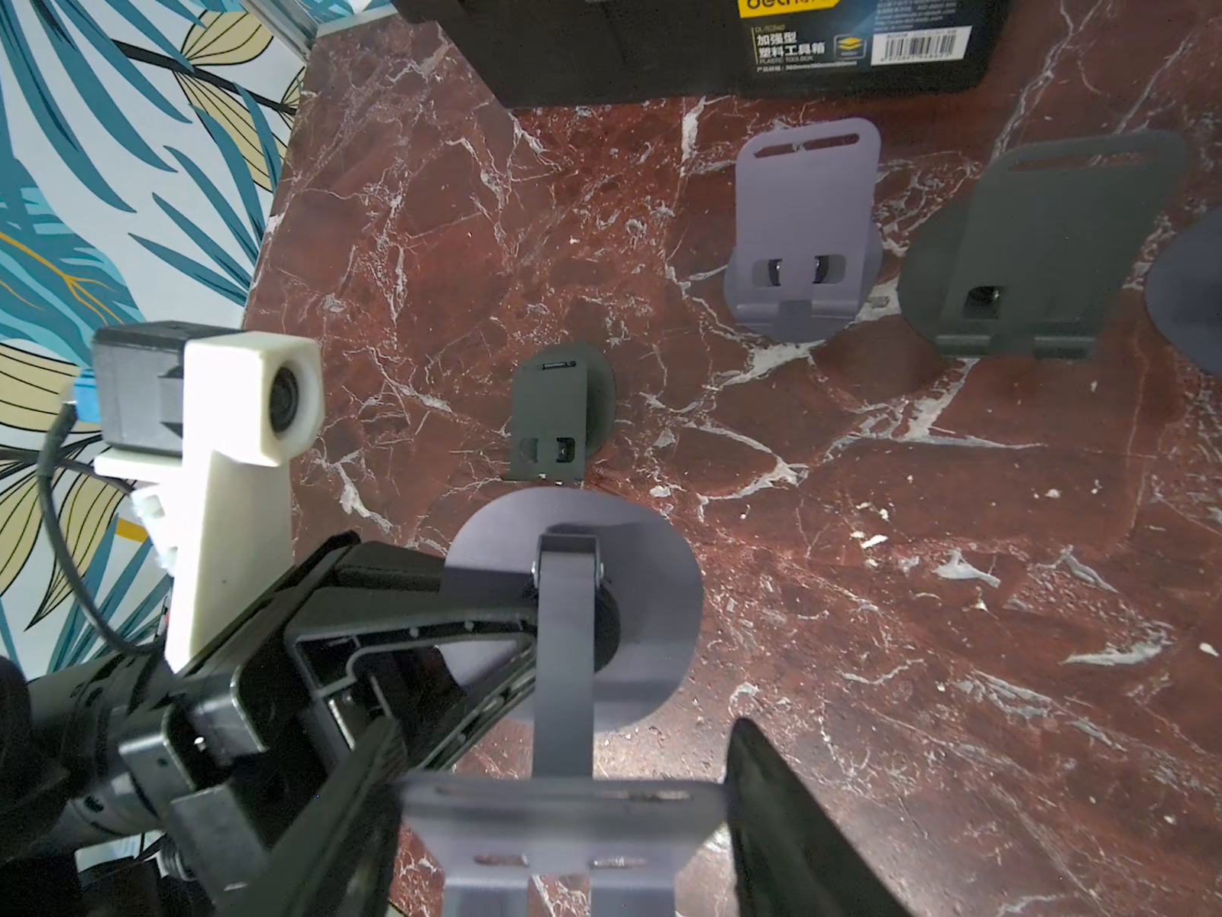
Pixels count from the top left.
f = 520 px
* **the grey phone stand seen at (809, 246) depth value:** 25 centimeters
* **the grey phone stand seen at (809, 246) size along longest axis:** 12 centimeters
